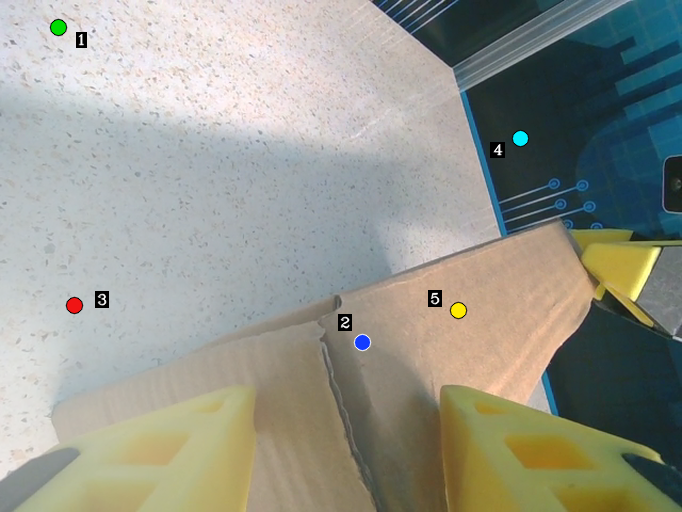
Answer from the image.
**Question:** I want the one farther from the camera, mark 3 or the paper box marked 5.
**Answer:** mark 3

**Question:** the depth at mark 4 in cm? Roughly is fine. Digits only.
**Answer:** 73

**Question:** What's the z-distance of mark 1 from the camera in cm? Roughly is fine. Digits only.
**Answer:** 22

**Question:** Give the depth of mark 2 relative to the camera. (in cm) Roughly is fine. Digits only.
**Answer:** 9

